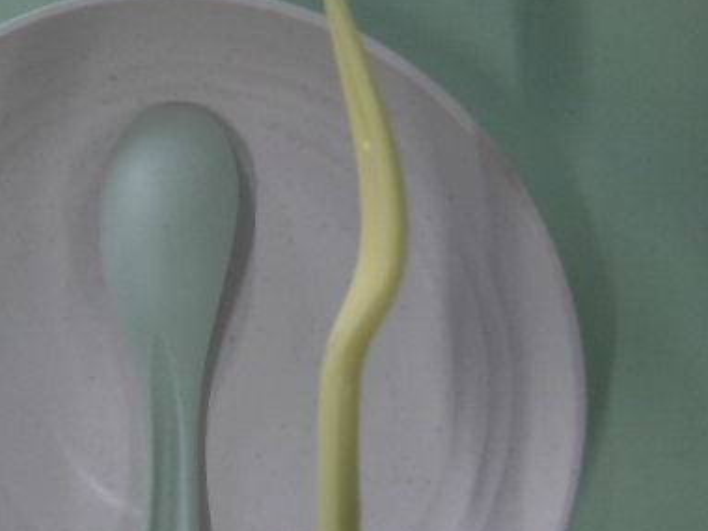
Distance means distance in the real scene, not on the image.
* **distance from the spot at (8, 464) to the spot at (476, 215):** 0.142 meters
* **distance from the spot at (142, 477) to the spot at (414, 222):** 0.100 meters
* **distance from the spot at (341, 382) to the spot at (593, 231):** 0.102 meters
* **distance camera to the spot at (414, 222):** 0.221 meters
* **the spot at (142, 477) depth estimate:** 0.228 meters
